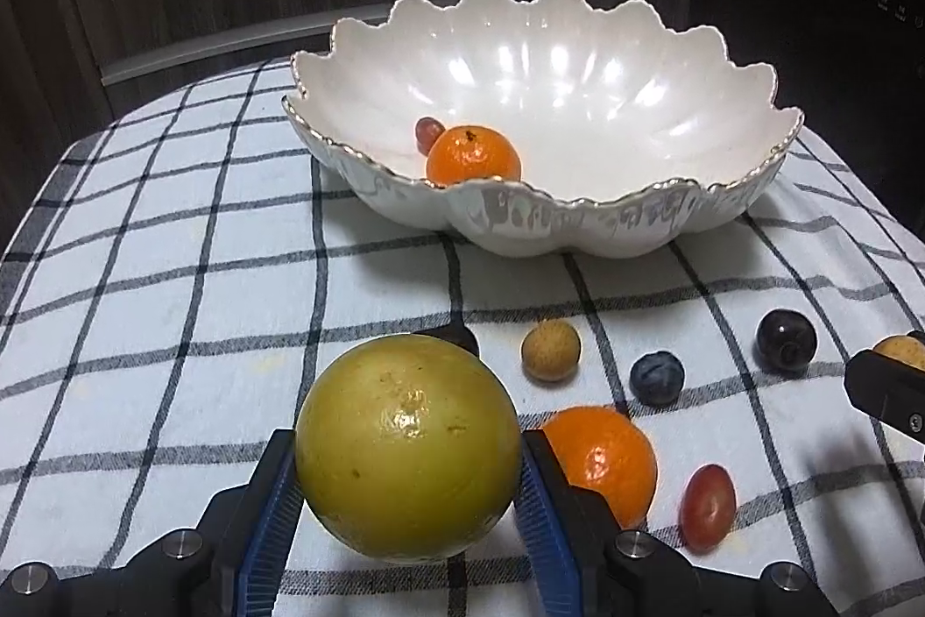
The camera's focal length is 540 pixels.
Select the object that is smaller in real life: the blueberry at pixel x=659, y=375 or the yellow-green round fruit at pixel x=406, y=430. the blueberry
To get the yellow-green round fruit at pixel x=406, y=430 over to the blueberry, would it have to move closer to the camera or farther from the camera? farther
In this wrist-camera image, is the yellow-green round fruit at pixel x=406, y=430 closer to the camera than the checked cloth at pixel x=187, y=268 or farther from it? closer
From the checked cloth at pixel x=187, y=268, is the yellow-green round fruit at pixel x=406, y=430 down or up in the frame? down
